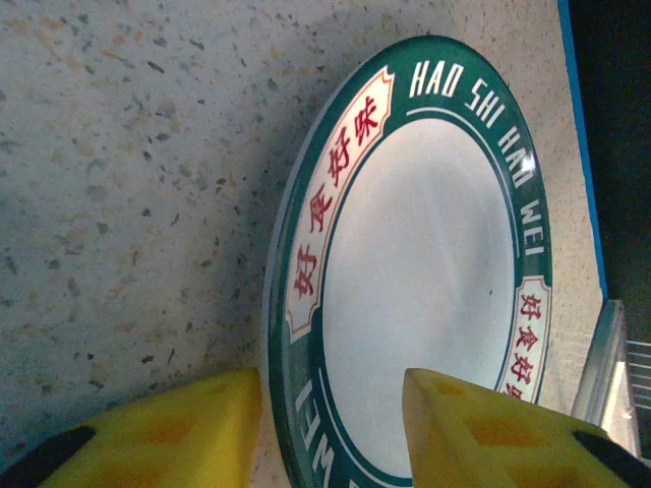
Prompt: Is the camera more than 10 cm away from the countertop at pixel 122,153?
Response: no

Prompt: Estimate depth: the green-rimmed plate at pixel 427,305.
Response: approx. 15.3 cm

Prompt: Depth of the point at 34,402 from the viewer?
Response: approx. 6.8 cm

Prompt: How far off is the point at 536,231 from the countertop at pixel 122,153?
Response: approx. 19.0 cm

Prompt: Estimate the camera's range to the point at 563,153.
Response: approx. 28.6 cm

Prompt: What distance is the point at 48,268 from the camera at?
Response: approx. 6.9 cm

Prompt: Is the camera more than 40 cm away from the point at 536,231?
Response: no

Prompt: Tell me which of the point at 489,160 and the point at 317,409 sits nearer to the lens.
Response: the point at 317,409

